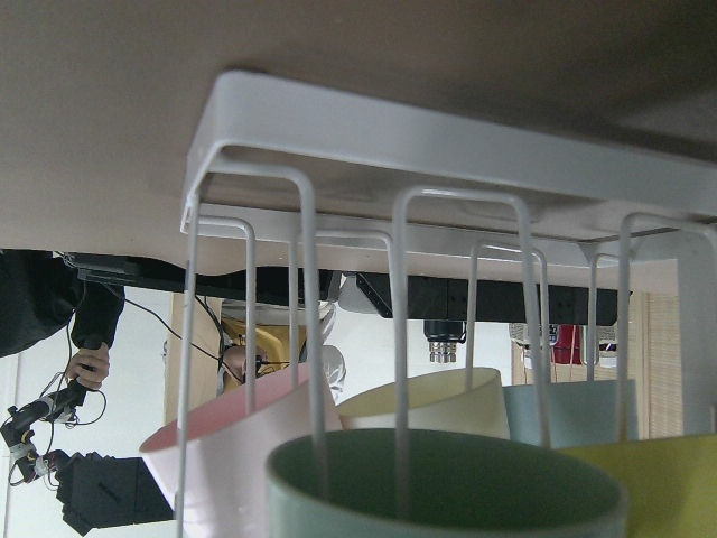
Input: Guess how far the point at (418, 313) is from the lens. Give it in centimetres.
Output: It's 57.0 centimeters away.
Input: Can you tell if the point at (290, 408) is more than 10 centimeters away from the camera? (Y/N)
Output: Y.
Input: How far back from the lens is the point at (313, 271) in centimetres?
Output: About 14.4 centimeters from the camera.
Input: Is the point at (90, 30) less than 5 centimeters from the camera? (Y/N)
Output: N.
